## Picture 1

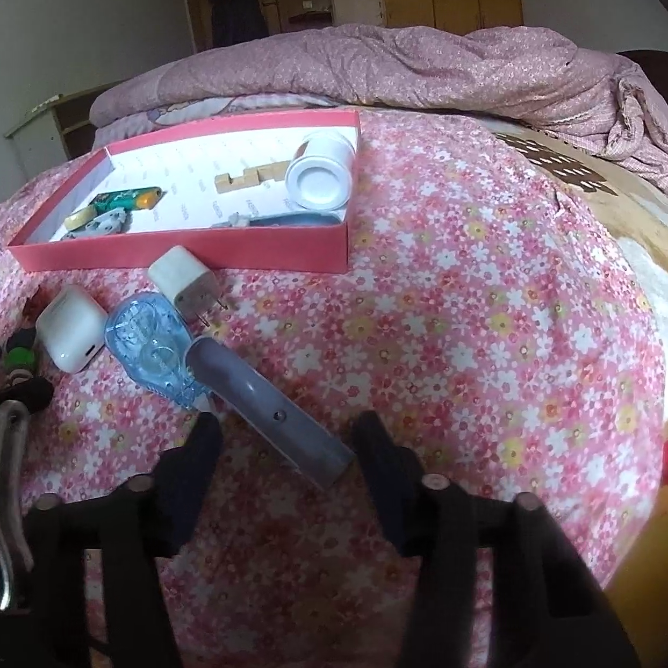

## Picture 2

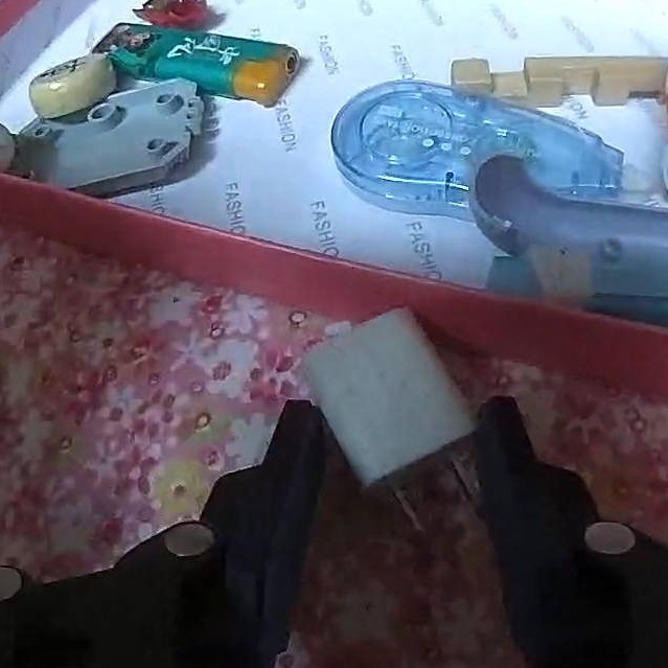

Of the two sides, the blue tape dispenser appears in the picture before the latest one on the left.
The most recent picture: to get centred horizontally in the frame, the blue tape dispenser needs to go left.
